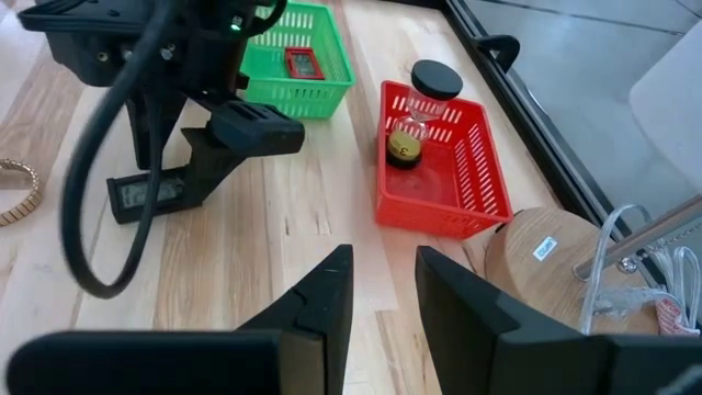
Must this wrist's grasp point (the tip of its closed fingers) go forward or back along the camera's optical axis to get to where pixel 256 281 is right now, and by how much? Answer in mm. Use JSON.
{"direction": "forward", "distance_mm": 157}

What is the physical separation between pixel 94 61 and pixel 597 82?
9.356ft

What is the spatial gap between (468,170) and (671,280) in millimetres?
191

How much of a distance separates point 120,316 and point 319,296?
0.222 meters

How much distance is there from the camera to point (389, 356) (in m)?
0.257

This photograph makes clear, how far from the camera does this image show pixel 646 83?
19.7 cm

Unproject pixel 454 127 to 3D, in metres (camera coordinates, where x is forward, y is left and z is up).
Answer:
(0.392, -0.114, 0.079)

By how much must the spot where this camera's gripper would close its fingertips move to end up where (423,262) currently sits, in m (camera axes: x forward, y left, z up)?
(-0.016, -0.008, 0.002)

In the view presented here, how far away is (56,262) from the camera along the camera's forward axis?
241mm

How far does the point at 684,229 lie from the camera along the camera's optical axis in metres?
0.229

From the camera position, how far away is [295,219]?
306 mm

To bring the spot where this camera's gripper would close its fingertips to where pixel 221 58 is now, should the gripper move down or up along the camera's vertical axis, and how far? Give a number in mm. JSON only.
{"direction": "up", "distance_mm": 108}

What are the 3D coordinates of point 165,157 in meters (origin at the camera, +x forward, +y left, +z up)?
(0.313, 0.164, 0.037)

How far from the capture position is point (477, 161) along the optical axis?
1.160 feet

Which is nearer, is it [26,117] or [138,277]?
[138,277]

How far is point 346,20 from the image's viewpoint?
0.535 metres

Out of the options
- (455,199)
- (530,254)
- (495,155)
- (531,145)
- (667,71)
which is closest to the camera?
(667,71)

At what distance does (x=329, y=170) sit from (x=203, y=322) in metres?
0.174

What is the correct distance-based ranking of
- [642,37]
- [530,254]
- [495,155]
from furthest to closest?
[642,37], [495,155], [530,254]

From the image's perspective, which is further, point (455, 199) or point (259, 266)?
point (455, 199)

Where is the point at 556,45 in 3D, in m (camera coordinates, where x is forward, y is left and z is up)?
(2.535, -1.474, 1.106)

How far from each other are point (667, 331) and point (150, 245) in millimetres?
410

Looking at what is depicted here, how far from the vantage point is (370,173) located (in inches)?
14.13

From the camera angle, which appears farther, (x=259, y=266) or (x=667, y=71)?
(x=259, y=266)

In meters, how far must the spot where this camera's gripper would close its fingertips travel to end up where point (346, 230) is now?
0.203

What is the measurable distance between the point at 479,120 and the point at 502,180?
3.43 inches

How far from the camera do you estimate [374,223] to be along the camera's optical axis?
0.324m
